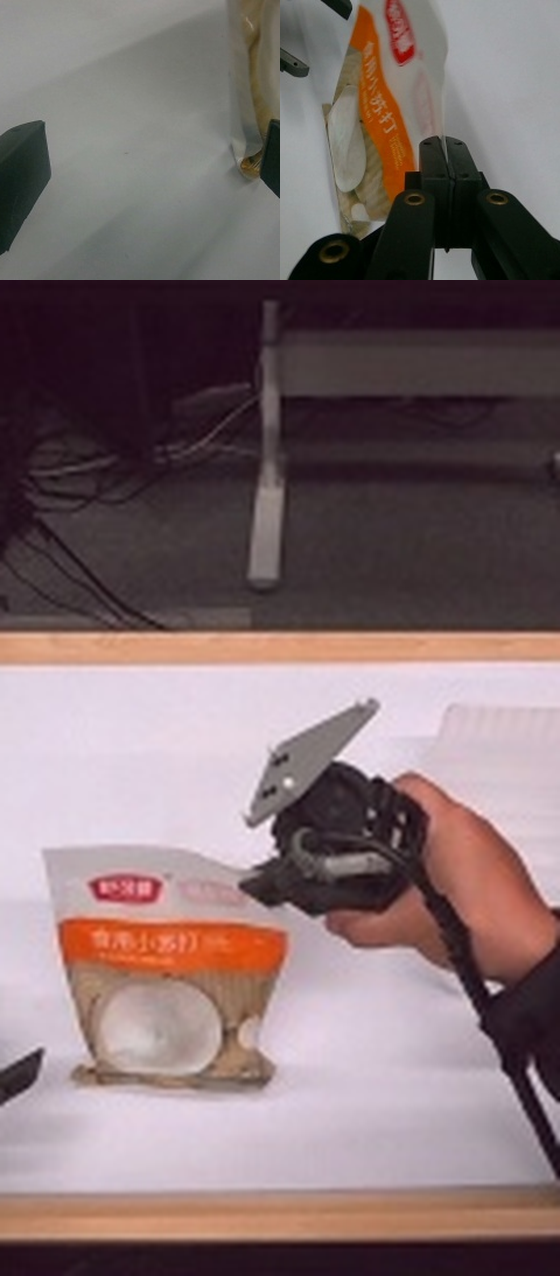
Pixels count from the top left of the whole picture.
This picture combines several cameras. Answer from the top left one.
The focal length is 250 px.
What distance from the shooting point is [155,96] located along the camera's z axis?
0.616 ft

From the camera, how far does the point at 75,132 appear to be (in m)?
0.162

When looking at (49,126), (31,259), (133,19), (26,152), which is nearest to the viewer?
(26,152)

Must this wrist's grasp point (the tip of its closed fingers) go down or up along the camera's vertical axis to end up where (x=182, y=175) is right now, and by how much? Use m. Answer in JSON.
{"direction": "down", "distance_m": 0.025}

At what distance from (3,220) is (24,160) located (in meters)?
0.020

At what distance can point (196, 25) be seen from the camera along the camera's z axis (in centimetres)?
26.3

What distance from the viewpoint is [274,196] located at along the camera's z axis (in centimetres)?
13.7

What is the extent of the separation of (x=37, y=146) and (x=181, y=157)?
0.086m

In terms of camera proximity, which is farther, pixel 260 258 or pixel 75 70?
pixel 75 70

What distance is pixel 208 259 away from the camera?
0.377 ft

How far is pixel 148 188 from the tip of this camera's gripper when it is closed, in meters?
0.043

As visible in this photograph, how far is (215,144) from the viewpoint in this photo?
0.523ft

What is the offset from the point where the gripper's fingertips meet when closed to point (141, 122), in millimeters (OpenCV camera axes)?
(-3, -7, 62)

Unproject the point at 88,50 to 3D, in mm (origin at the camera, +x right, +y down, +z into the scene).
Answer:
(-46, -80, 226)

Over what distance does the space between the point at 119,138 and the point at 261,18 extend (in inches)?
3.90

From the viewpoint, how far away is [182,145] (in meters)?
0.158

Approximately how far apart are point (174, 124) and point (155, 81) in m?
0.048

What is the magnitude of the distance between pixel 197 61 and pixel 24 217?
7.40 inches

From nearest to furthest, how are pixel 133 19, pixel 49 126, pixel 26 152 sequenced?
pixel 26 152 → pixel 49 126 → pixel 133 19

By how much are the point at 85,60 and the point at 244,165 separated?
152 mm

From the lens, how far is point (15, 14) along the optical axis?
268 mm

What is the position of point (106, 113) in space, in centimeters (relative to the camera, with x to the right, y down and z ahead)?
(-2.3, -1.8, 17.4)

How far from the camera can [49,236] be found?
0.392 ft

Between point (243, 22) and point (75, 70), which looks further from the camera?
point (75, 70)

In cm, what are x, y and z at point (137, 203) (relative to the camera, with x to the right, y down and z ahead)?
(-0.2, 3.3, 13.2)

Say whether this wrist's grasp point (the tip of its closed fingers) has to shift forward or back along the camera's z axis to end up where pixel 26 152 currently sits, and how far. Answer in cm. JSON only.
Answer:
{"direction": "back", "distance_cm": 2.4}
